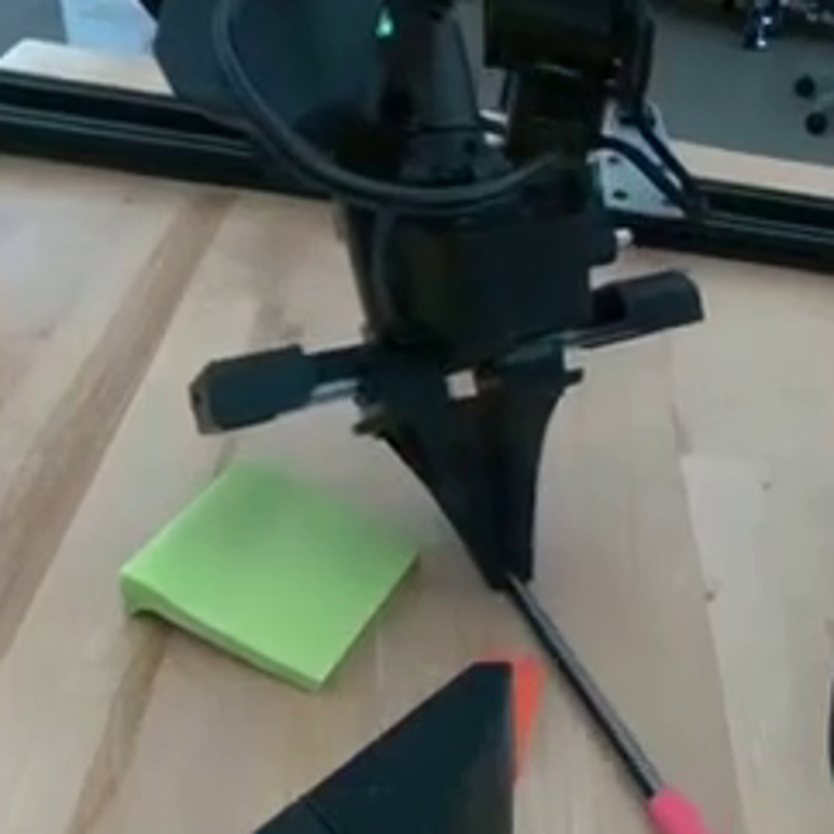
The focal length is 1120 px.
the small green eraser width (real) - 3.0 in
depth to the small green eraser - 14.9 in
